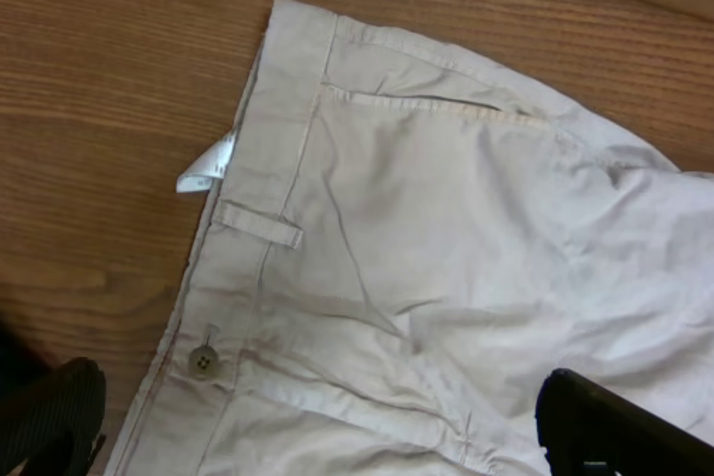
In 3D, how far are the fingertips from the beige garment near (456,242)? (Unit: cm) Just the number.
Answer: 22.6
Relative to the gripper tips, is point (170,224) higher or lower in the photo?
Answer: higher
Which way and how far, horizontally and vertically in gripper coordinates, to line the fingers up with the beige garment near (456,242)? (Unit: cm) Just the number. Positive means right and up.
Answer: 8.7, -7.3
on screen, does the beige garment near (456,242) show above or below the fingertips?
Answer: above
